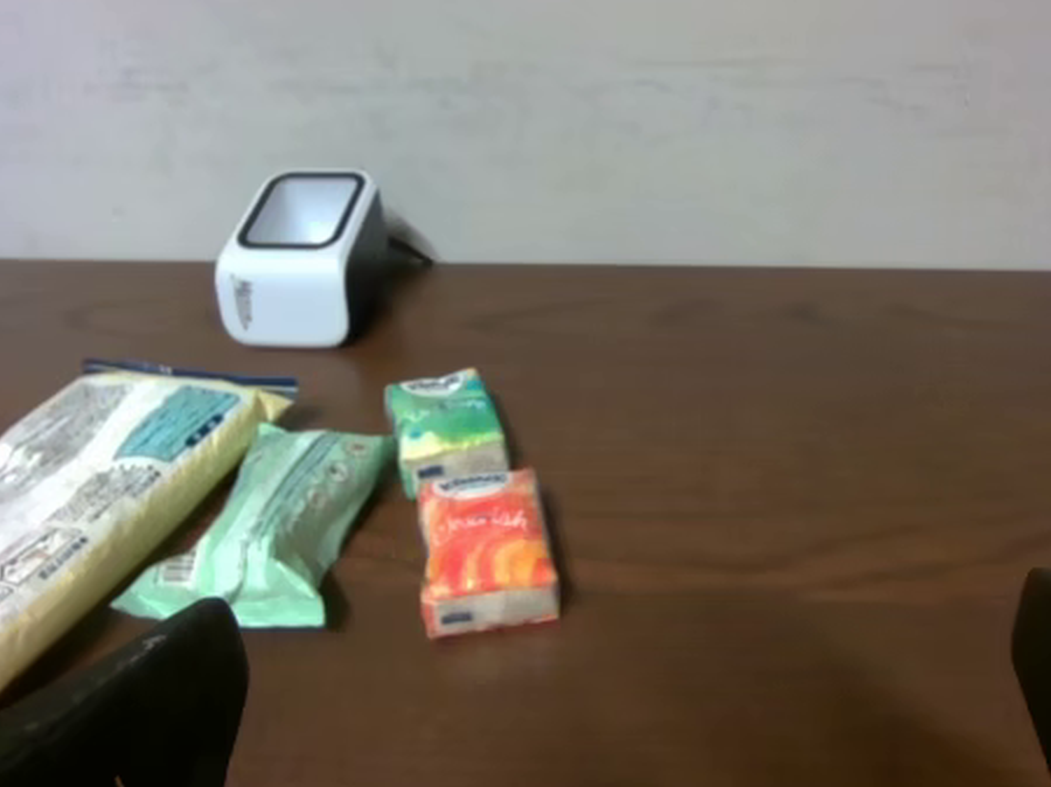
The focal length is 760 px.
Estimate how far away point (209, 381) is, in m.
0.401
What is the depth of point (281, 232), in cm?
50.8
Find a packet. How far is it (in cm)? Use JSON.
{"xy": [489, 589], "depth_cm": 28.7}
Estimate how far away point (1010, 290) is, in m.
0.563
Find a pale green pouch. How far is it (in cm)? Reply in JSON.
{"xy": [267, 552], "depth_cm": 29.2}
